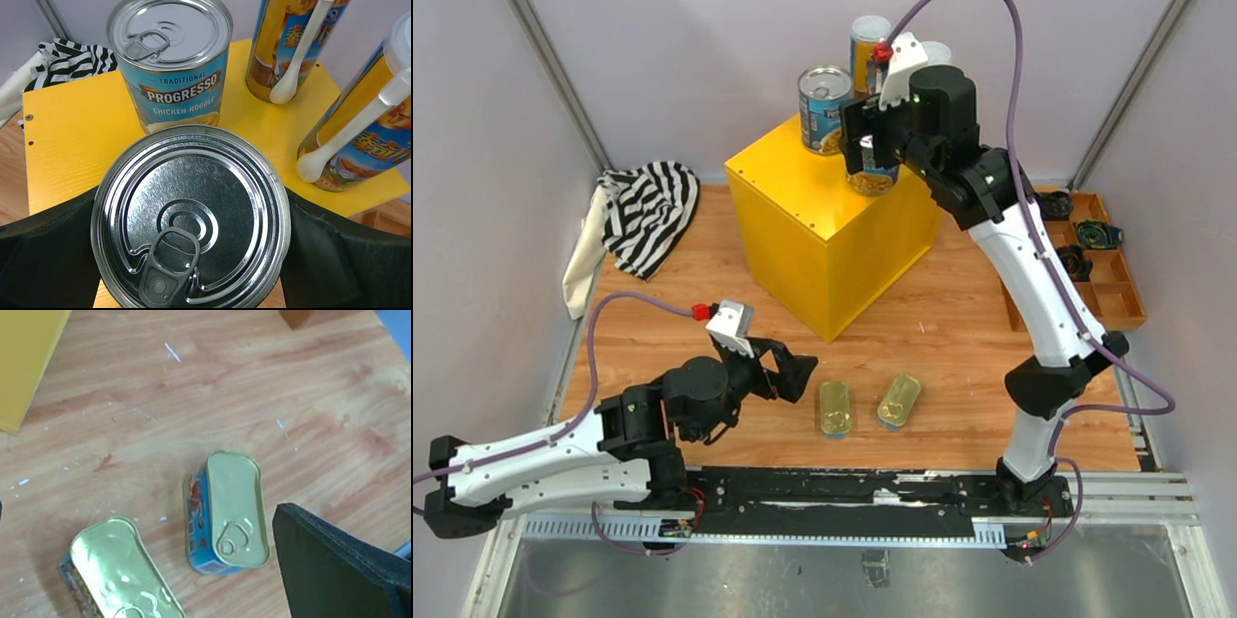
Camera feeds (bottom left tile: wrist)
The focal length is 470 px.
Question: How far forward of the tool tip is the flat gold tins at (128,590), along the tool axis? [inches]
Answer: 2.2 inches

